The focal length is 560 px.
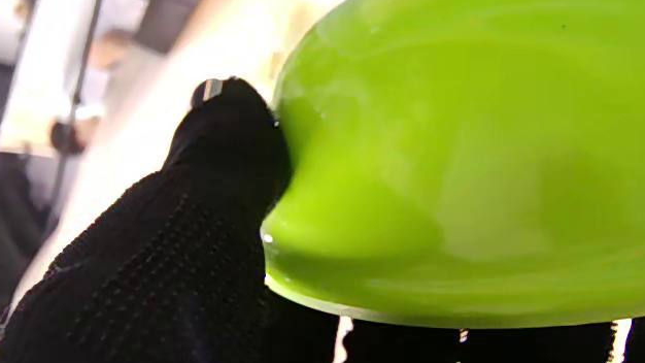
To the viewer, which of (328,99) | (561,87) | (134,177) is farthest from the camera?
(134,177)

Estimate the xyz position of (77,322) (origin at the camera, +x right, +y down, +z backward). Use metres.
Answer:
(-0.027, 0.015, -0.064)

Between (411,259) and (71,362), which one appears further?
(411,259)

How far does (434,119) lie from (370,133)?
0.01m

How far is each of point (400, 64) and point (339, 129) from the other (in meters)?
0.02

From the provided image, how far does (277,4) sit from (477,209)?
2.408 ft

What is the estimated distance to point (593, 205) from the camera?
0.08 metres

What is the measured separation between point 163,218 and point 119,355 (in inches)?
0.78

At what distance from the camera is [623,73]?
0.08m

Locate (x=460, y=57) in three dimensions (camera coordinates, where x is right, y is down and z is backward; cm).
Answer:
(2.2, -2.0, -8.9)

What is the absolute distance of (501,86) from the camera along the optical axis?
0.283ft

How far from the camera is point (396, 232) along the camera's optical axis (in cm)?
9.7

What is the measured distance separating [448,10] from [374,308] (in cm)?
5.4

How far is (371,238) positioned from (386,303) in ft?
0.04

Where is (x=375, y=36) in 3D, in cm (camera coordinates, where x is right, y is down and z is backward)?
(0.9, -2.5, -9.8)

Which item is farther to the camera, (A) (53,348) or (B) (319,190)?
(B) (319,190)

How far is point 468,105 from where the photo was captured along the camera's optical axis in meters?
0.09

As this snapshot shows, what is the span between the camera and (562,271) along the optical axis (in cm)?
8.5

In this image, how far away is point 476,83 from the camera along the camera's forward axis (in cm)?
8.8

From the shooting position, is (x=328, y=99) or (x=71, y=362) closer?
(x=71, y=362)

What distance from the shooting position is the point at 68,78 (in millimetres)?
2792

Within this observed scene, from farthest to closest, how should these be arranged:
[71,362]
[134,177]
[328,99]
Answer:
1. [134,177]
2. [328,99]
3. [71,362]

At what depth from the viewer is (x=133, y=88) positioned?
1064mm
